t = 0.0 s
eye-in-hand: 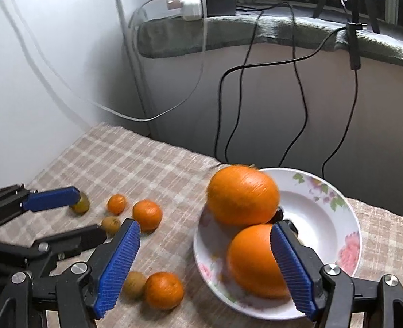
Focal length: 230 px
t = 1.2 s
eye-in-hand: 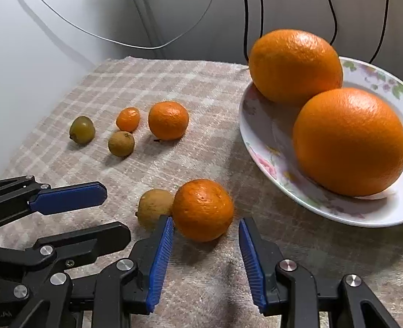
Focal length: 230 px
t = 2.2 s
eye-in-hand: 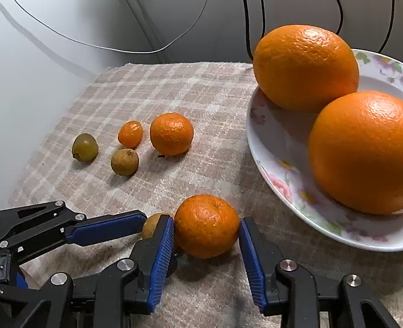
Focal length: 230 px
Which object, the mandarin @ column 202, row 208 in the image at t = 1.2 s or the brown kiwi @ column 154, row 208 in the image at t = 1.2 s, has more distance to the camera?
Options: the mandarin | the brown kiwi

the brown kiwi

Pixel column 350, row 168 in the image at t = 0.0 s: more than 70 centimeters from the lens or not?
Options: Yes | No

No

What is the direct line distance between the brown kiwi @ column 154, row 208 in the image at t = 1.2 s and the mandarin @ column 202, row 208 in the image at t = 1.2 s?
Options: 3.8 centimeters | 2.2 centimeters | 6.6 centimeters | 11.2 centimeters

3.8 centimeters

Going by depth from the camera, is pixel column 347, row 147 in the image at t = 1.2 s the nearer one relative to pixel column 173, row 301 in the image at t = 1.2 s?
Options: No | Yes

Yes

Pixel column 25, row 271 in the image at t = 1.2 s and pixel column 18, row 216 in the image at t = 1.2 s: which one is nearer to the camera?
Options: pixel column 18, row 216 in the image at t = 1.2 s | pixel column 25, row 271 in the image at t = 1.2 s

pixel column 25, row 271 in the image at t = 1.2 s

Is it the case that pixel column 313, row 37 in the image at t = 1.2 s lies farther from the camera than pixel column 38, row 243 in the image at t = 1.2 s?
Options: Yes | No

Yes

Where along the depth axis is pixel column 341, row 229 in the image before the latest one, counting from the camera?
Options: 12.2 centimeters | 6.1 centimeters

12.2 centimeters

